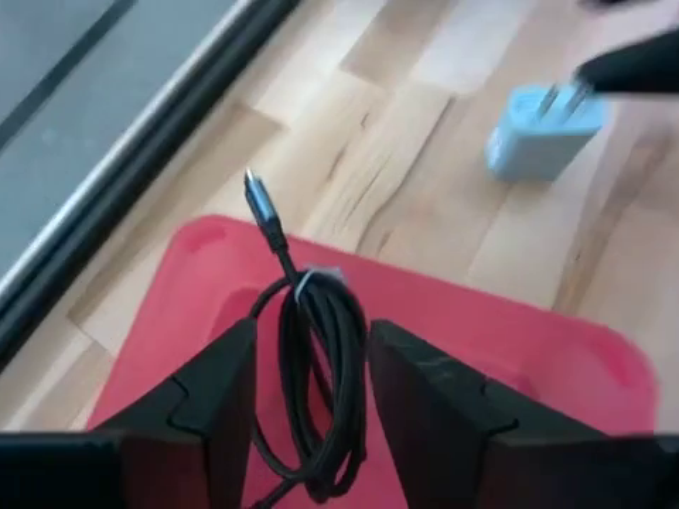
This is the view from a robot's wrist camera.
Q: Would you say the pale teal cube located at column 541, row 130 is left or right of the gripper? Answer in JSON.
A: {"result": "right"}
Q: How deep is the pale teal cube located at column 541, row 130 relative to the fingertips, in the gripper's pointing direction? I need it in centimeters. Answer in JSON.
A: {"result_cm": 13.0}
